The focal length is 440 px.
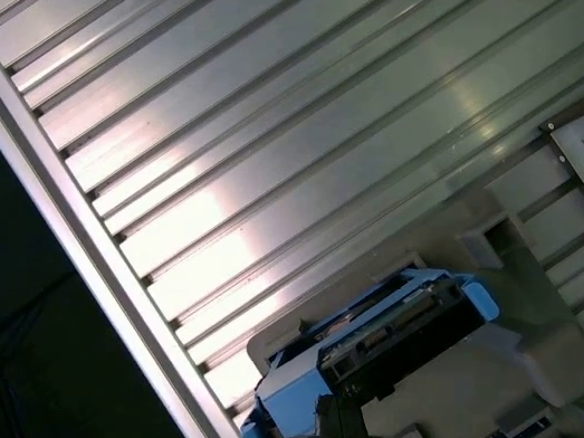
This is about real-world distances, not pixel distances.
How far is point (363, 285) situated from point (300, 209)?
7.4 centimetres

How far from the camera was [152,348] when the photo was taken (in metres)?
0.341

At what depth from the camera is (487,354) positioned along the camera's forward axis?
314 mm

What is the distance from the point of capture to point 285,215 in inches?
13.35

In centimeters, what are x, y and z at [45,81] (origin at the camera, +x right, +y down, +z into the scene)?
(-19.5, -10.9, 36.0)

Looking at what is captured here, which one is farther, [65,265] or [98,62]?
[65,265]

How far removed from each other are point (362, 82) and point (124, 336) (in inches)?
10.56

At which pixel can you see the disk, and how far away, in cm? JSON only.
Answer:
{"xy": [390, 330], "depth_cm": 17.8}

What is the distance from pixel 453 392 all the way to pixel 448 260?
0.097 m

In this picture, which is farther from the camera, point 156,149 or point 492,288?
point 156,149

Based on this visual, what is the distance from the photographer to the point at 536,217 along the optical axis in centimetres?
32.6

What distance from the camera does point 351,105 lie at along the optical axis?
1.121 feet

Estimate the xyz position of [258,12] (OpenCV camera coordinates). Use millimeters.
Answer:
(-26, -160, 351)

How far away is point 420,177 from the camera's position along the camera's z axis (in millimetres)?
335

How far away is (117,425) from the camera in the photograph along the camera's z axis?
3.812 feet

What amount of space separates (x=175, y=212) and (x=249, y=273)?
0.074m

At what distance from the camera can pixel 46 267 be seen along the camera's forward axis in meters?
1.220
